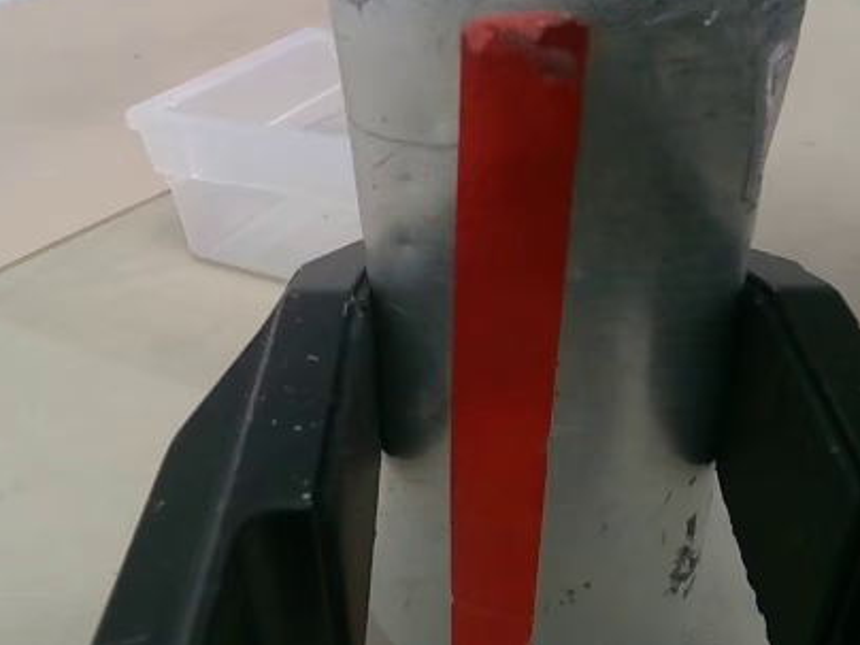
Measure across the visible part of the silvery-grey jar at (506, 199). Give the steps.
Physical span ≈ 3.6 cm
Edge pixels: (361, 212), (760, 178)
Apparent span = √((760 − 361)² + (212 − 178)²) = 400 px
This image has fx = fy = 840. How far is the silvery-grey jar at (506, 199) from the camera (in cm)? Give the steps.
Distance = focal length × physical span / apparent span = 840 × 3.6 / 400 = 7.6 cm
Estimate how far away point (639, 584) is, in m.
0.09
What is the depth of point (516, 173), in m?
0.07
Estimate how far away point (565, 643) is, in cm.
9.0
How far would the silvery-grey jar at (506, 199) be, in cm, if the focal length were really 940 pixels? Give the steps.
Distance = focal length × physical span / apparent span = 940 × 3.6 / 400 = 8.5 cm
